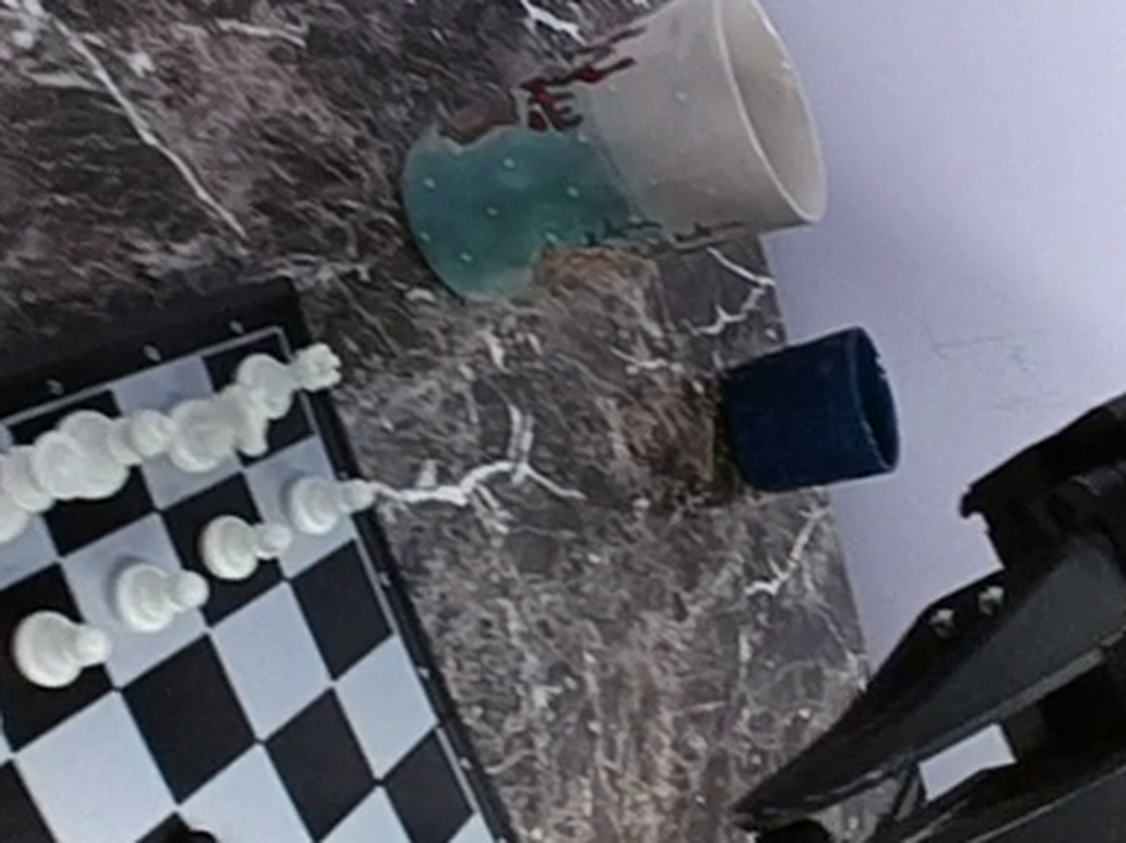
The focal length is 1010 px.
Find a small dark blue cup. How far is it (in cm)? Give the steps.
Location: (812, 420)
Edge pixels: (792, 346), (826, 484)
Apparent size = sqrt((826 - 792)^2 + (484 - 346)^2) = 142 px
Actual size ≈ 8.3 cm
Depth = focal length * actual size / apparent size = 1010 * 8.3 / 142 = 59.0 cm
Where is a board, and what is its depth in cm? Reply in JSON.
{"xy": [287, 726], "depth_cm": 24.2}
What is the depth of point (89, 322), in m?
0.236
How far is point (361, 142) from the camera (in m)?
0.356
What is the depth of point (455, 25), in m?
0.434
